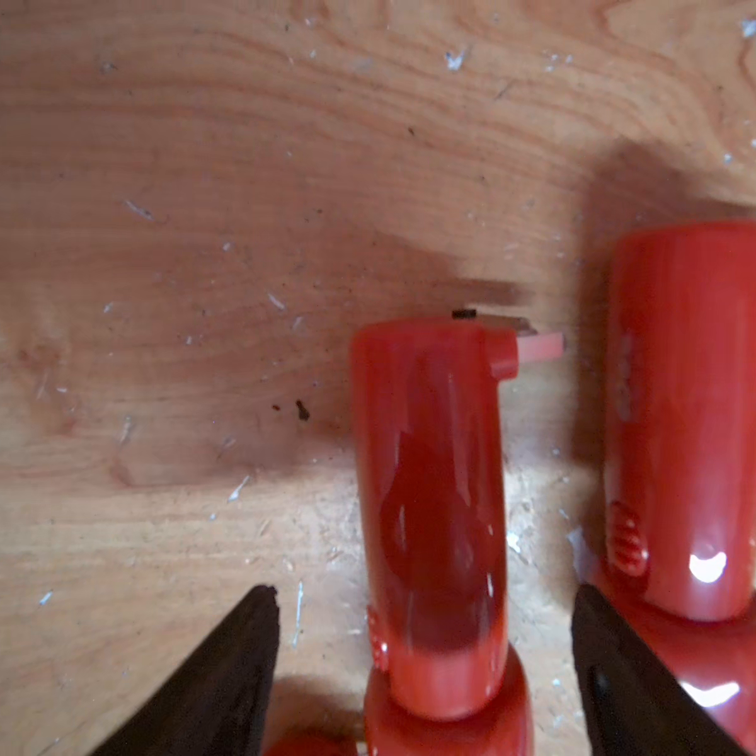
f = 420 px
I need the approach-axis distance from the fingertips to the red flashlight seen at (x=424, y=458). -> 0.9 cm
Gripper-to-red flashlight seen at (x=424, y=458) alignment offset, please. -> 0.1 cm to the right, 3.2 cm up
